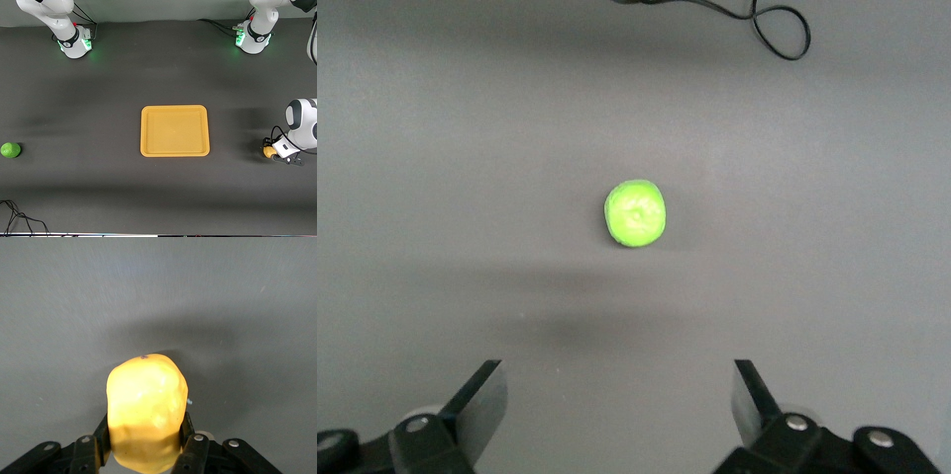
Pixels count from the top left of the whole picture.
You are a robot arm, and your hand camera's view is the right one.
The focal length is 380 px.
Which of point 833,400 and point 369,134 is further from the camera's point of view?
point 833,400

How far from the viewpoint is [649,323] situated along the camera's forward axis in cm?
47.7

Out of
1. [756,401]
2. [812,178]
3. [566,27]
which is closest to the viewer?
[756,401]

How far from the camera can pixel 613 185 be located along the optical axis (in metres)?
0.451

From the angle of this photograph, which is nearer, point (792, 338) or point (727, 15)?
point (727, 15)

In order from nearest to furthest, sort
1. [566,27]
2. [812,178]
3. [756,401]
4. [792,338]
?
[756,401] → [566,27] → [812,178] → [792,338]

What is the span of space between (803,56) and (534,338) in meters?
0.462

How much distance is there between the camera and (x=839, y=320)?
18.92 inches

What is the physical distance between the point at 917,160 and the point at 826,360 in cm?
27.0

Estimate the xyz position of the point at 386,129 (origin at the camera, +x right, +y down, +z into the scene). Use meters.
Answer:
(-0.287, -0.127, 0.437)

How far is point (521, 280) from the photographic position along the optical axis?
0.466m

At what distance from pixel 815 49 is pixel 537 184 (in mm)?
354

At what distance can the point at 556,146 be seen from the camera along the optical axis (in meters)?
0.443

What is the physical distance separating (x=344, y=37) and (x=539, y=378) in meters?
0.453

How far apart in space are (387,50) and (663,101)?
31.4 centimetres

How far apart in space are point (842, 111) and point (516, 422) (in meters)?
0.556

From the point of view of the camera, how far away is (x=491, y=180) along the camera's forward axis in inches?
17.61

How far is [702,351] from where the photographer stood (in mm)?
483

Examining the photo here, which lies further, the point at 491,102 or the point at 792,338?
the point at 792,338

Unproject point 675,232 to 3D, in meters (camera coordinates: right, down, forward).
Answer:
(0.046, -0.007, 0.460)

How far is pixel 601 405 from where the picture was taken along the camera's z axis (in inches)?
19.36

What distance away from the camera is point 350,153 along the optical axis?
1.444 ft

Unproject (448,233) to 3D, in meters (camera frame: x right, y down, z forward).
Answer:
(-0.225, -0.006, 0.456)
